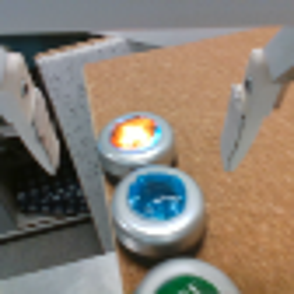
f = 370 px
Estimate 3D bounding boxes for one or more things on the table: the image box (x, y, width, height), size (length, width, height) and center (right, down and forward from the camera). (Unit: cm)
- round silver tin: [112, 164, 91, 95]; [6.9, 6.3, 4.1]; [1.0, 5.1, 27.4] cm
- round silver tin: [98, 112, 77, 66]; [6.5, 5.2, 3.8]; [-0.7, 0.9, 32.7] cm

